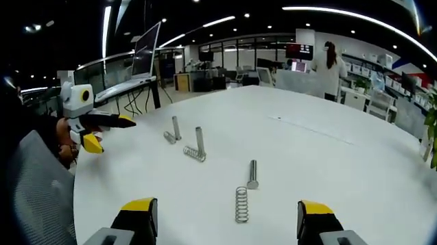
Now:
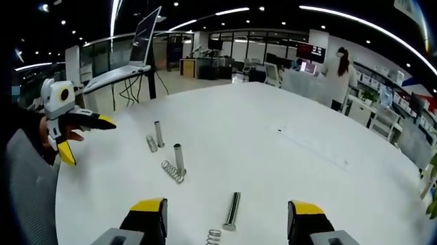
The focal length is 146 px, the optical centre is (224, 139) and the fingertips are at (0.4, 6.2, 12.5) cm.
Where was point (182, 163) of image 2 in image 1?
[202, 145]
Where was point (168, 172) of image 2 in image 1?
[190, 155]
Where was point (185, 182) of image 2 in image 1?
[207, 160]
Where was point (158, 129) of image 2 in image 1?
[176, 123]
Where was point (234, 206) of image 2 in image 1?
[253, 169]
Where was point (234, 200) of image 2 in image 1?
[253, 165]
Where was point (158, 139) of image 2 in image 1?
[175, 133]
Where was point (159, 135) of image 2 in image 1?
[177, 129]
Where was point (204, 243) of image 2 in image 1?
[233, 202]
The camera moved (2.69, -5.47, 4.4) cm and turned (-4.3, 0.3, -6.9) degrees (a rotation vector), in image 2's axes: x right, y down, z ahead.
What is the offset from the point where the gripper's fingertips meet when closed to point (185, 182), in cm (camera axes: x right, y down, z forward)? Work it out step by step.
Match in image 1: (207, 160)
Lens distortion: too large to triangulate
Depth by eye: about 22.5 cm
Right of the camera: about -6.4 cm
Down from the camera: about 7.1 cm
From the fingertips = (right, down, depth) - fingertips = (-6.4, 7.1, 22.5) - (0.4, 6.2, 12.5) = (-6.8, 0.9, 10.0) cm
Would closing now pinch that exact spot? no
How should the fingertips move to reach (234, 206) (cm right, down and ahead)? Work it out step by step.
Match in image 1: (253, 169)
Lens distortion: too large to triangulate
Depth by eye: about 18.5 cm
Right of the camera: about 1.3 cm
Down from the camera: about 9.3 cm
From the fingertips = (right, down, depth) - fingertips = (1.3, 9.3, 18.5) - (0.4, 6.2, 12.5) = (0.9, 3.1, 6.0) cm
Would closing now pinch that exact spot? no
